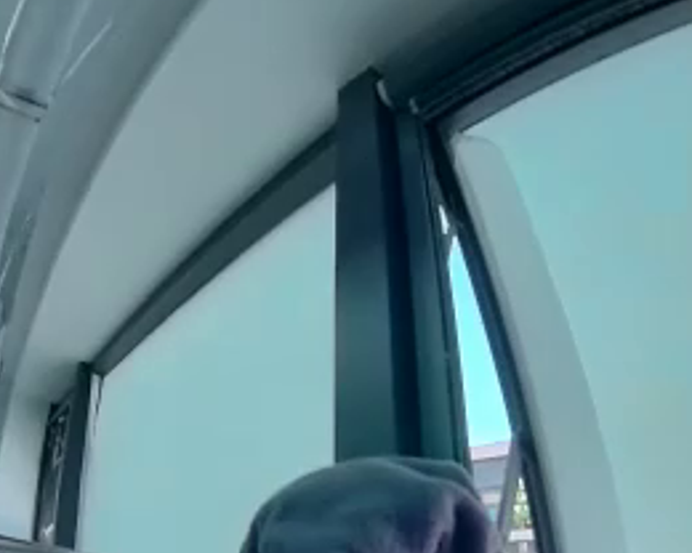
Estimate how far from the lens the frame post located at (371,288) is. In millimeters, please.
418
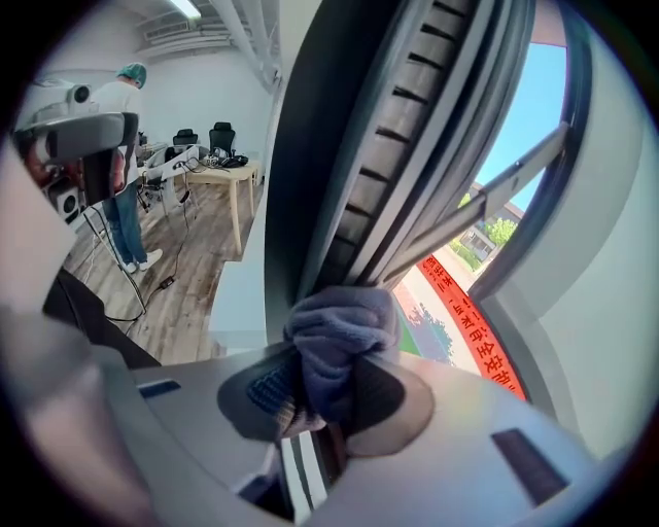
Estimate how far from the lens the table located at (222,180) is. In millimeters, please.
948
